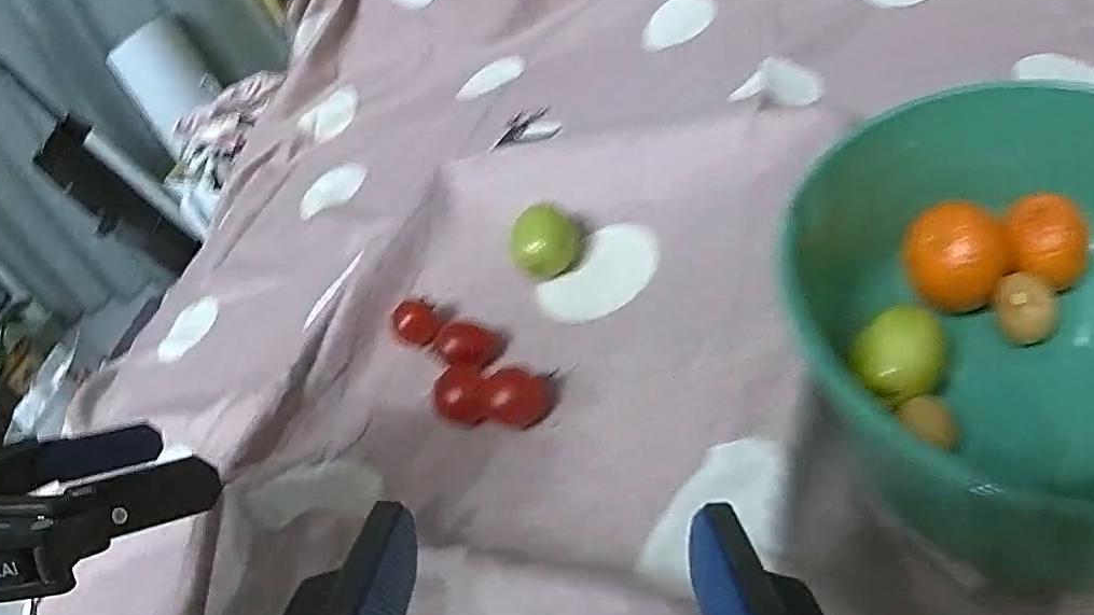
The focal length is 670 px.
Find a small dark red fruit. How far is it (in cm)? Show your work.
Pixel: (521, 399)
Endpoints: (485, 397), (552, 397)
Size in pixels = 552 − 485 = 67 px
Physical size ≈ 3.0 cm
Depth = focal length × physical size / size in pixels = 670 × 3.0 / 67 = 30.0 cm
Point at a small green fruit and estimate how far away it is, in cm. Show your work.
Pixel: (544, 238)
Endpoints: (514, 221), (575, 263)
Size in pixels = √((575 − 514)² + (263 − 221)²) = 74 px
Physical size ≈ 4.1 cm
Depth = focal length × physical size / size in pixels = 670 × 4.1 / 74 = 37.1 cm
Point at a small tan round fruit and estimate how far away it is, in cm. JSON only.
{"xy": [1024, 302], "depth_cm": 20.9}
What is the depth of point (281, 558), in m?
0.27
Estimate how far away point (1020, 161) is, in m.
0.23
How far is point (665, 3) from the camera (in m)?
0.55
